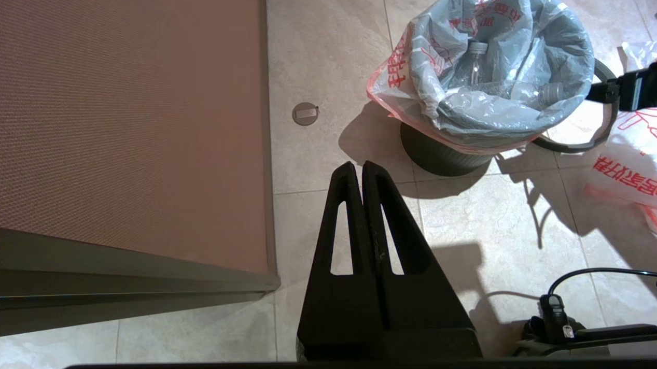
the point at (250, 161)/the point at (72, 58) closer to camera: point at (72, 58)
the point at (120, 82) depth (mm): 213
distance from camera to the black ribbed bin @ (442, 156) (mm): 645
